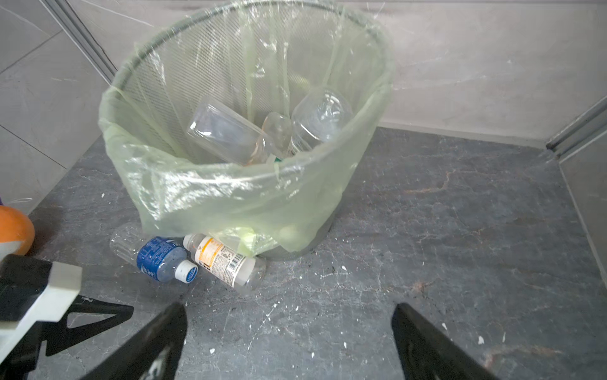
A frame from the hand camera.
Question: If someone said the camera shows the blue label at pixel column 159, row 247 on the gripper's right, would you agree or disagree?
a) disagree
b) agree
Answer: a

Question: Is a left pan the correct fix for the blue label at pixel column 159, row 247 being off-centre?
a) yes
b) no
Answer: a

